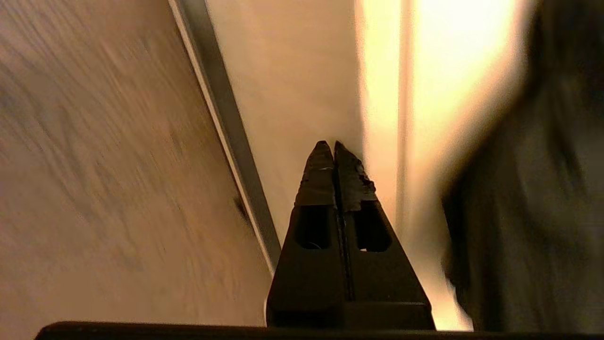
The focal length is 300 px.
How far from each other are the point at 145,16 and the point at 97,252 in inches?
14.59

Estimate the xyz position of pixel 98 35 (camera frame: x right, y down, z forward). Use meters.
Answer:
(-0.256, -0.170, 0.376)

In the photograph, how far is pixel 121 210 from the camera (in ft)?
1.583

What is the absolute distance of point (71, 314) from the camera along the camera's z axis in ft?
1.664

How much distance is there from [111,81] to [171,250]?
31.0cm

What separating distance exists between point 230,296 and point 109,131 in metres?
0.443

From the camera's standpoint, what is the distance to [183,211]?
542mm

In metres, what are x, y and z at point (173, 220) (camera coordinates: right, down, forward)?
(-0.230, 0.088, 0.539)

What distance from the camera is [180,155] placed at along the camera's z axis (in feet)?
1.631

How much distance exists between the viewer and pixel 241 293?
705 mm

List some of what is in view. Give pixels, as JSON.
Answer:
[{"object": "groove", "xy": [226, 123]}]

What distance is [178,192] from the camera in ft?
1.710

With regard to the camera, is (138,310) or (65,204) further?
(138,310)

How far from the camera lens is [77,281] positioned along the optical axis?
1.610 feet

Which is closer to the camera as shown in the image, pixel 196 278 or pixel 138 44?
pixel 138 44

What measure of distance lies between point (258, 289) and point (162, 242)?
27.8 centimetres

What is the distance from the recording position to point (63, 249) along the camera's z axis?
1.508ft
